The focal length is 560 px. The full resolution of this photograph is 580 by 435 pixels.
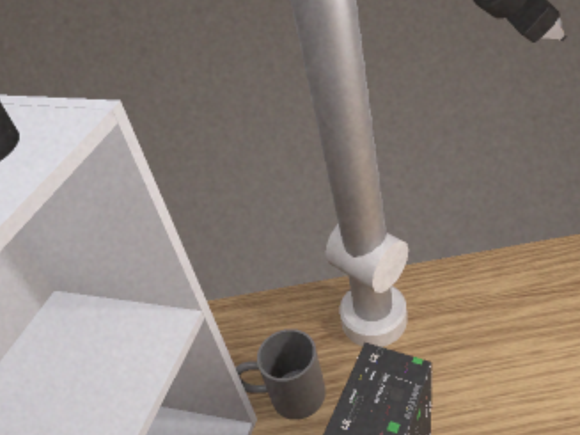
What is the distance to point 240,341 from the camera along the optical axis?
76.4 cm

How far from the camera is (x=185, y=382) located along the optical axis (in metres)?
0.637

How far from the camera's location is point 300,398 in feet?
2.087

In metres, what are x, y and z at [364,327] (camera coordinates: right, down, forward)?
(0.097, 0.139, 0.701)

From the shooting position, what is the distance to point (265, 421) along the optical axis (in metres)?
0.673

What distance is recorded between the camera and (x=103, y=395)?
0.475 meters

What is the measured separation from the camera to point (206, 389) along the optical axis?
2.081 ft

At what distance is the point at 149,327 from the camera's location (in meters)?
0.518

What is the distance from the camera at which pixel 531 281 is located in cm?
74.6

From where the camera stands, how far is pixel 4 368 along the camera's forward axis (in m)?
0.514
